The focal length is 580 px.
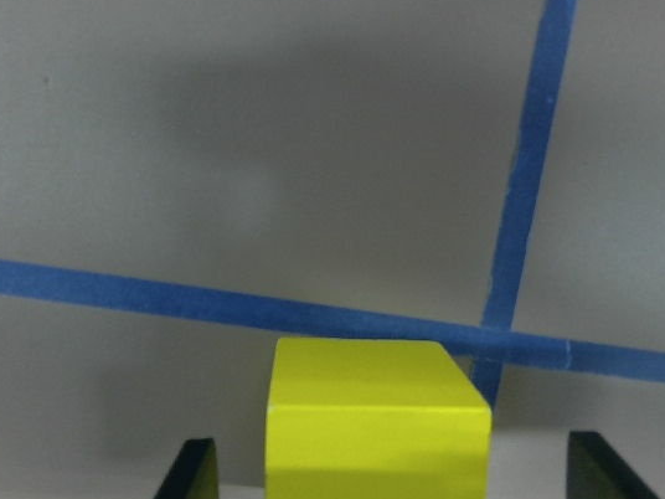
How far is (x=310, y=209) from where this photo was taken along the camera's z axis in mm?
169

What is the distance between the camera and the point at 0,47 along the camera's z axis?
158 mm

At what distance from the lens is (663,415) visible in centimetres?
18.5

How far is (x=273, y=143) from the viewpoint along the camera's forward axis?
6.54 inches

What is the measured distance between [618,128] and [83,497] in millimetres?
196

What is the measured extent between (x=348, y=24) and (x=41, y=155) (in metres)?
0.094

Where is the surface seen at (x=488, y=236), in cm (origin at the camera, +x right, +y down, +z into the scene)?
(4.7, -0.4, 17.3)

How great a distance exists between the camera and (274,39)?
0.532 feet

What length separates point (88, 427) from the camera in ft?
0.571

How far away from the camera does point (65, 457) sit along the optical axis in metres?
0.175

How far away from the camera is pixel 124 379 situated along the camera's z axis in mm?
173

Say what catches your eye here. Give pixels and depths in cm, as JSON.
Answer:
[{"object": "block", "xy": [376, 437], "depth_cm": 12.3}]

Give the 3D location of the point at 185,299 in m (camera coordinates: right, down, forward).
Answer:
(-0.043, 0.015, 0.170)

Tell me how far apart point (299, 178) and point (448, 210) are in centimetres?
4.5

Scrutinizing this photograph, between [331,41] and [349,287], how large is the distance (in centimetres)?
7.1
